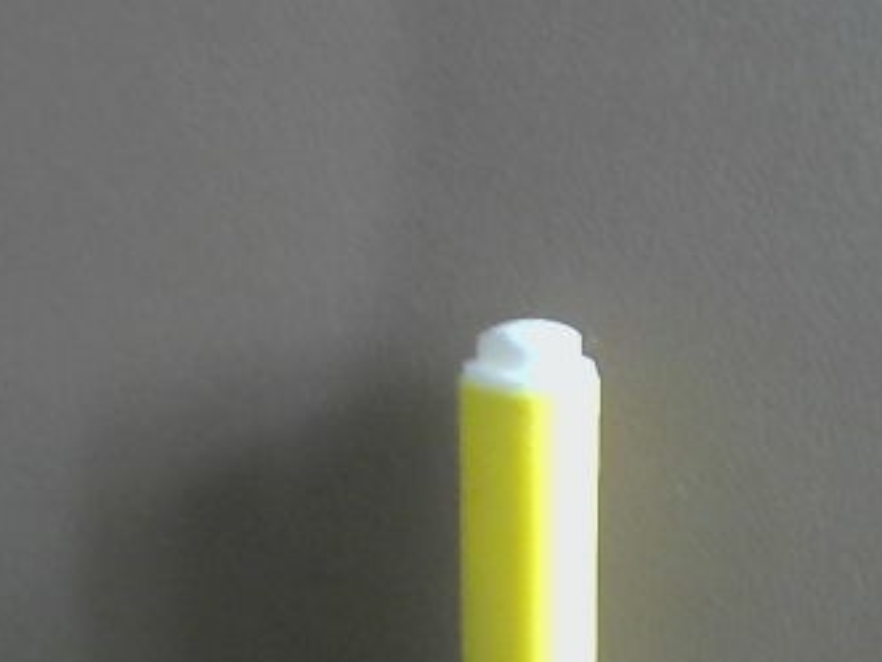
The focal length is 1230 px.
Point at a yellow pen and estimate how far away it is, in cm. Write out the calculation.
Pixel: (527, 386)
Edges: (463, 606), (596, 606)
Apparent size = 596 - 463 = 133 px
Real size ≈ 1.5 cm
Distance from the camera = focal length * real size / apparent size = 1230 * 1.5 / 133 = 13.9 cm
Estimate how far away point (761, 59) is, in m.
0.15
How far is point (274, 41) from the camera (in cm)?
15.1
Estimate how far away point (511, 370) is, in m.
0.13
